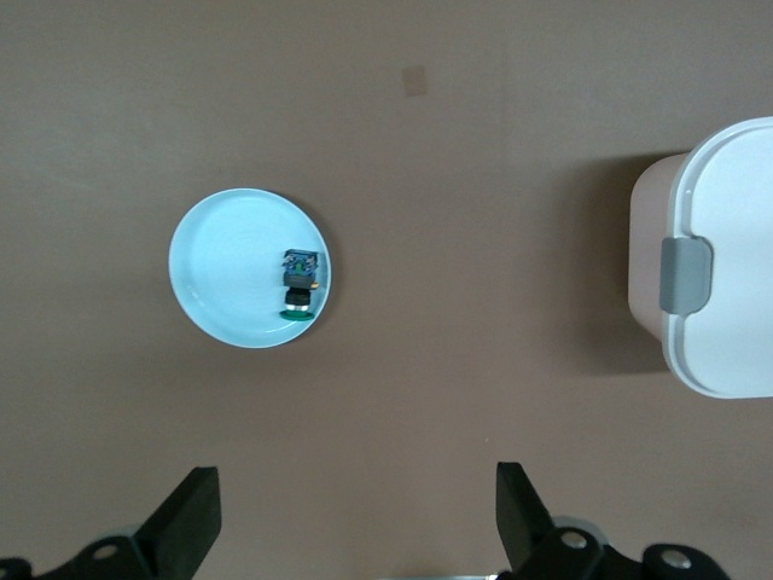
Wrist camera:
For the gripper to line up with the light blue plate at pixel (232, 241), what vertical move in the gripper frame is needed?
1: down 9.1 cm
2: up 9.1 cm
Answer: 2: up 9.1 cm
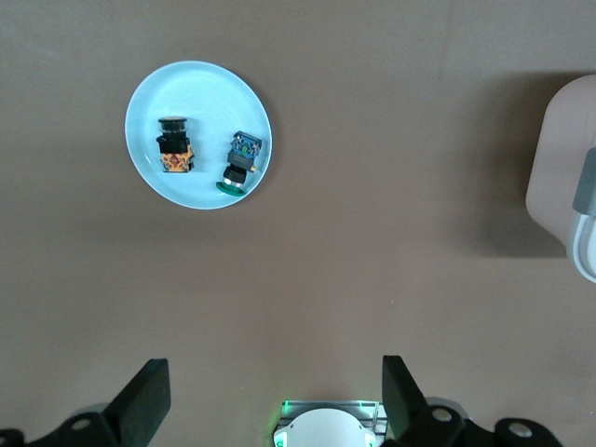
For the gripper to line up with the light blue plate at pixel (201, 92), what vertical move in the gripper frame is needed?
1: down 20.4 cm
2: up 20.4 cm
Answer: 2: up 20.4 cm
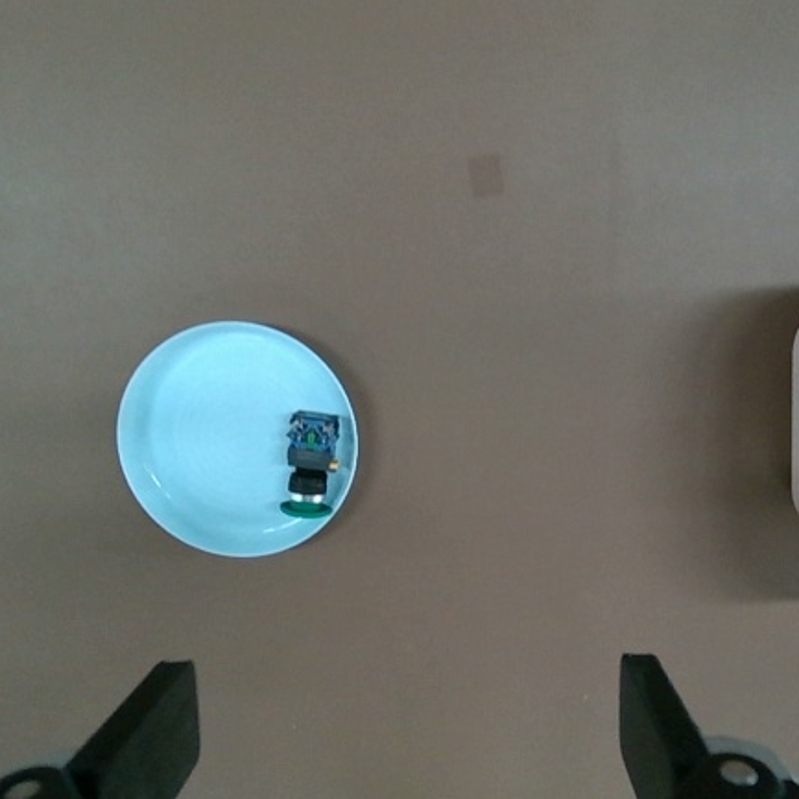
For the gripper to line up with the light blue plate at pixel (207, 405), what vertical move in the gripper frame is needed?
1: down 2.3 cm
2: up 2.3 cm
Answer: 2: up 2.3 cm
